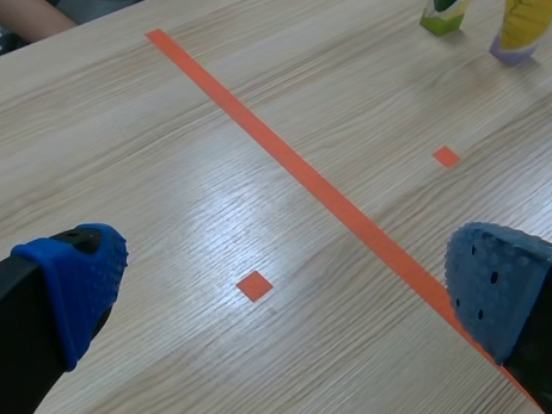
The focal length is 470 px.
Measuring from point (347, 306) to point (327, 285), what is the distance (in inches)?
0.81

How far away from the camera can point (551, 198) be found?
1.342 ft

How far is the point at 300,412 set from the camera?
0.298 metres

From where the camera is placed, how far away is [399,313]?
1.119ft

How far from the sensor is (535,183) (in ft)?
1.372

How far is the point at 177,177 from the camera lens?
15.95 inches

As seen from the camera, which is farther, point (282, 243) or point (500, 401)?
point (282, 243)

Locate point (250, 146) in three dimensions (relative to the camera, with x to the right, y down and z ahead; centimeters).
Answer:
(-2.4, -5.5, 43.0)

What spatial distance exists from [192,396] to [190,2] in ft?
1.479

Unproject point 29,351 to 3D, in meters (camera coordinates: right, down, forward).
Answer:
(-0.046, 0.027, 0.085)

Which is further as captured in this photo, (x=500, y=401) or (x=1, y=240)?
(x=1, y=240)

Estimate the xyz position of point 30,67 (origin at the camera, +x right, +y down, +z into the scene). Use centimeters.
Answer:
(-25.8, -14.7, 48.2)

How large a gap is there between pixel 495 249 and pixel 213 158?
339 mm

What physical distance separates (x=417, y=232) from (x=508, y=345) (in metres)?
0.294

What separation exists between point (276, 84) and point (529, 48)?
25.8cm

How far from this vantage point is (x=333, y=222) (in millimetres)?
385

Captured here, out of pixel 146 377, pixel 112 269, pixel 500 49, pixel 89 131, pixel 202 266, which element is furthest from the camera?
pixel 500 49

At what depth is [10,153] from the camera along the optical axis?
0.414m

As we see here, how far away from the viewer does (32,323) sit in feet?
0.280

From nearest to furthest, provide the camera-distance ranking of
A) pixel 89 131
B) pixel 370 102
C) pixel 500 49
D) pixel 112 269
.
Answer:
pixel 112 269 → pixel 89 131 → pixel 370 102 → pixel 500 49

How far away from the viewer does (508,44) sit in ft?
1.645

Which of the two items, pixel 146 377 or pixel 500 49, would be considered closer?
pixel 146 377

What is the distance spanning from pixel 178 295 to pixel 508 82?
1.295ft
